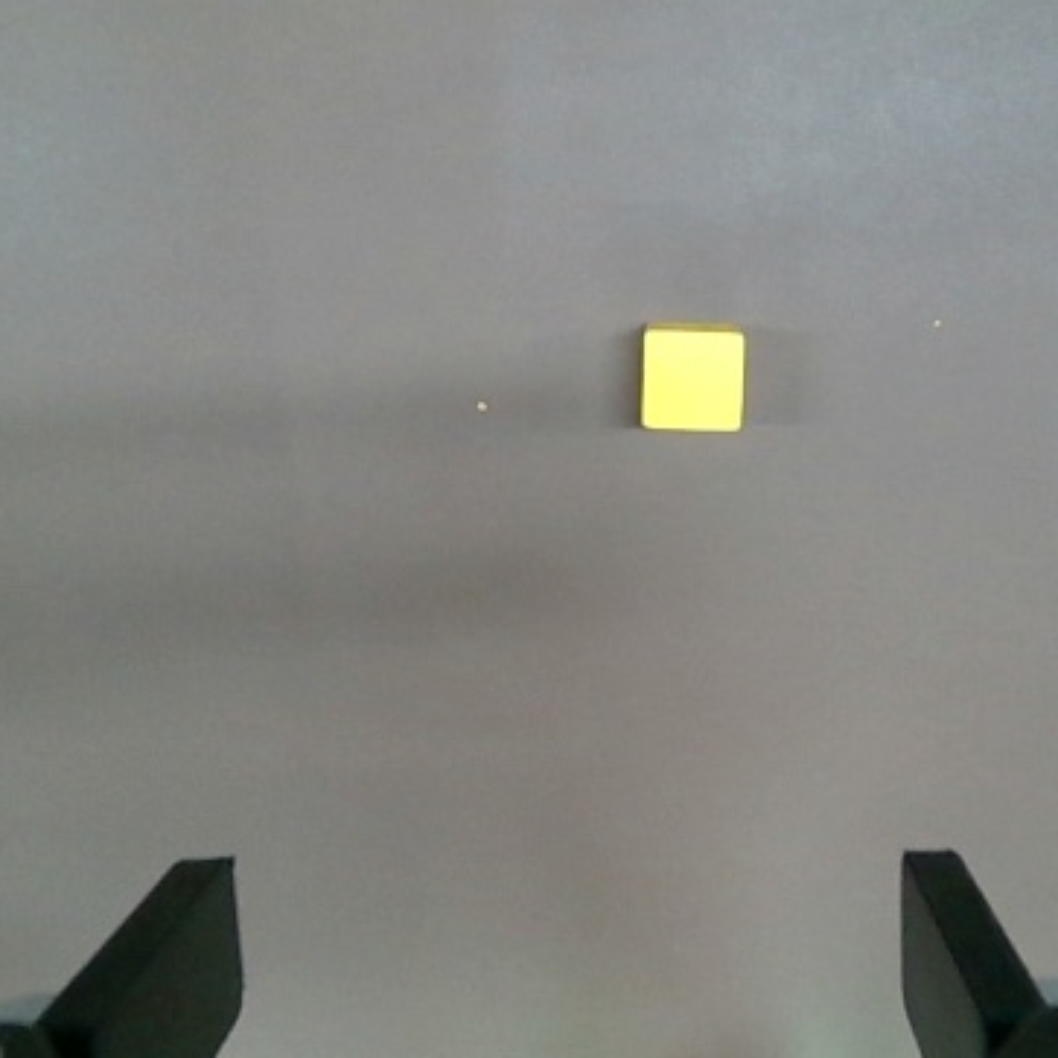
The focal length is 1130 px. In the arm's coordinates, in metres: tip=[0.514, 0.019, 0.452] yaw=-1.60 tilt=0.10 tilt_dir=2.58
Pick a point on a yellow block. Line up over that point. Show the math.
Yellow block: at (692, 377)
Going straight down, the gripper lands at: (656, 420)
Offset right in the picture ~ 0.018 m
Offset up in the picture ~ 0.022 m
Picture right, in the arm's axes = (cos(yaw), sin(yaw)) = (cos(-1.60), sin(-1.60)) = (-0.029, -1.000)
Picture up, in the arm's axes = (-sin(yaw), cos(yaw)) = (1.000, -0.029)
Move = offset right * picture right + offset up * picture up = 0.018 * (-0.029, -1.000) + 0.022 * (1.000, -0.029) = (0.021, -0.019) m
Target = tip + move = (0.514, 0.019) + (0.021, -0.019) = (0.535, 0.000) m
Distance to move = sqrt(0.021**2 + (-0.019)**2) = 0.028 m
Already lined up (within 0.02 m)? 0.028 >= 0.02, so no
